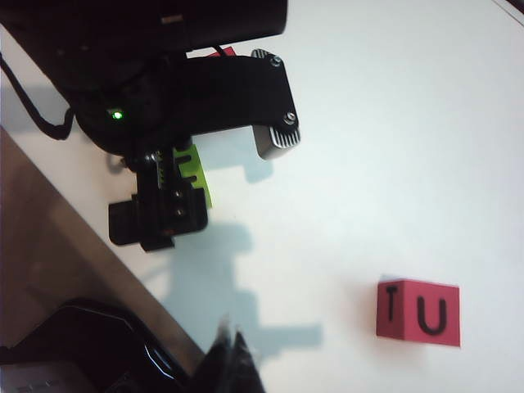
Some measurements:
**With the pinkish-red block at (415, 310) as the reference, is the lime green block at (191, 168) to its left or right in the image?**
left

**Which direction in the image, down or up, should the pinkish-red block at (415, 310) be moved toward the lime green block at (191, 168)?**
up

